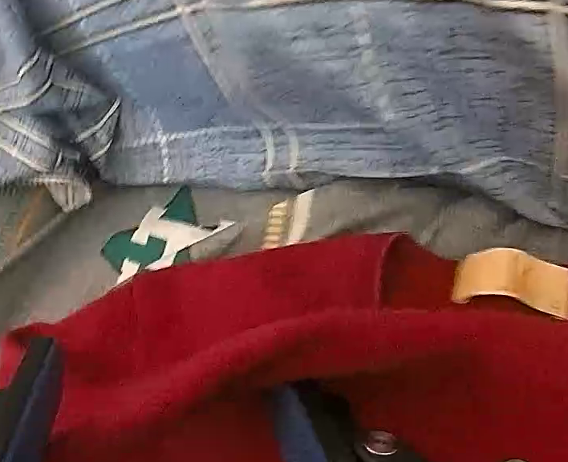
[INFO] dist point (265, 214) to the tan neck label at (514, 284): 12.3 cm.
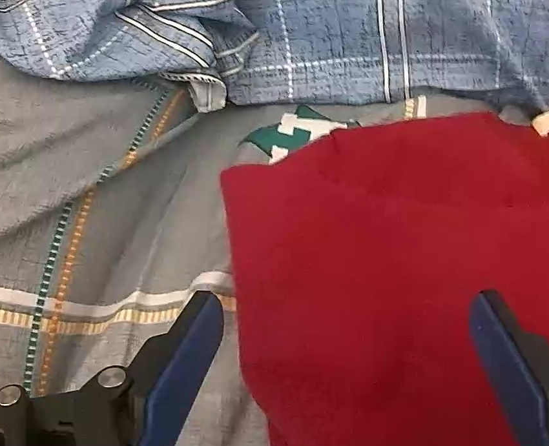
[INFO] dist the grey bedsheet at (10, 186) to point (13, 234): 2.4 cm.
